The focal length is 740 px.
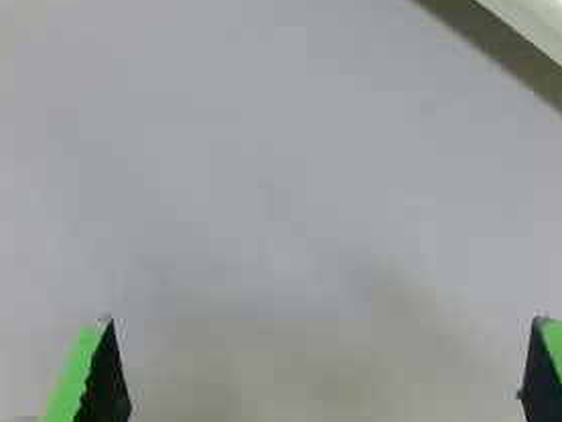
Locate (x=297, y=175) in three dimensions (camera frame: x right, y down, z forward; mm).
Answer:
(6, -12, 258)

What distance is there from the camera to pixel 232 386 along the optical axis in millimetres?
251

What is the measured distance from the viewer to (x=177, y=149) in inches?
10.03

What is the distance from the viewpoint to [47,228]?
0.817 feet

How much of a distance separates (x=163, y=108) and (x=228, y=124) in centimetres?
2.4

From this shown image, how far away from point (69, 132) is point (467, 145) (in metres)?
0.144

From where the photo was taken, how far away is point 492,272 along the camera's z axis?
10.32 inches

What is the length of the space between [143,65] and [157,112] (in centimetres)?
1.8

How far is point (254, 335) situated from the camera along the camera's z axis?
0.830 ft

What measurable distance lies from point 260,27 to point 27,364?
146mm

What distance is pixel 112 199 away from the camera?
0.252 meters

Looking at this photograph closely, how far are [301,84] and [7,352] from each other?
14.2 cm

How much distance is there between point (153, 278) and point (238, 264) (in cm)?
3.0

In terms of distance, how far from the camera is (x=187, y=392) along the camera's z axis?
0.820ft

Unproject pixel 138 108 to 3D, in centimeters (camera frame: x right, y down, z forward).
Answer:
(-5.0, -3.6, 25.5)

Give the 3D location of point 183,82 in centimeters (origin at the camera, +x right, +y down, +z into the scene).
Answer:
(-3.5, -4.5, 25.6)

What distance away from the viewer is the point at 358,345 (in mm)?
256

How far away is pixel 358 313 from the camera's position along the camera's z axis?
0.843 ft
